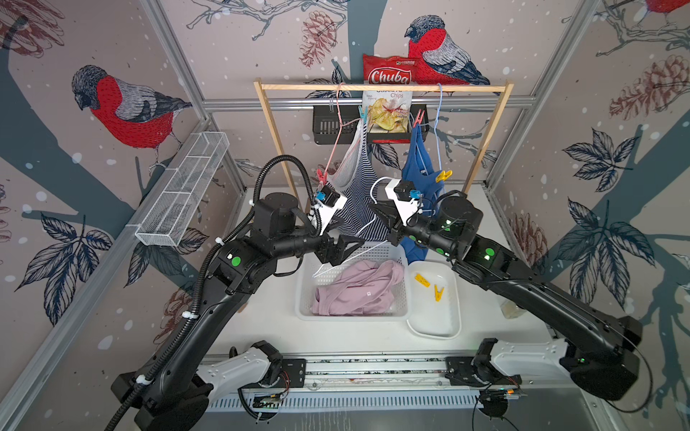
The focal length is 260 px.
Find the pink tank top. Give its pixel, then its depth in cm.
(367, 285), 86.1 cm
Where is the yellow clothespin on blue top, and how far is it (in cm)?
(443, 177), 64.2 cm
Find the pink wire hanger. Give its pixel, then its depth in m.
(340, 128), 0.697 m
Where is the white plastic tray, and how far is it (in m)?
(432, 286), 0.918 m
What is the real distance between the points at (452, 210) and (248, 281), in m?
0.355
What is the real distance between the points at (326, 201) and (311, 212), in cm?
3.5
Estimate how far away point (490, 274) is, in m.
0.444
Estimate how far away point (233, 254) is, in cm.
42.1
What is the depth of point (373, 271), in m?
0.899
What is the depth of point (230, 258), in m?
0.417
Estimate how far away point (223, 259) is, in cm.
41.9
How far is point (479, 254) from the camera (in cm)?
46.8
